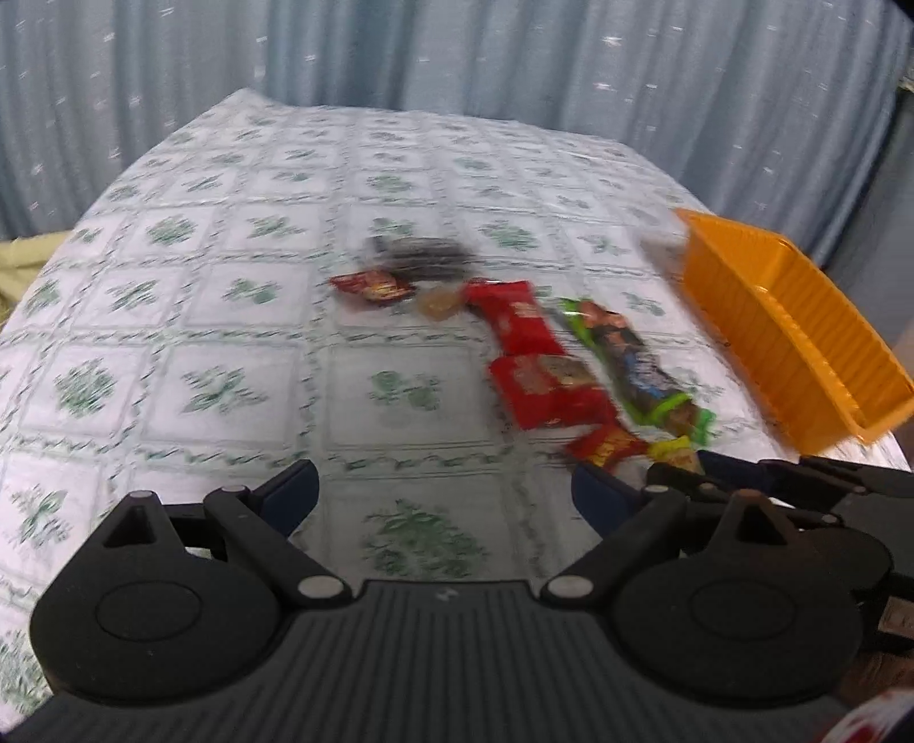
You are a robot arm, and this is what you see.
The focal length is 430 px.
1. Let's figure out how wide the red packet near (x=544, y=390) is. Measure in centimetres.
3.8
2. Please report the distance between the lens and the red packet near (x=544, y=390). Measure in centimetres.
20.7
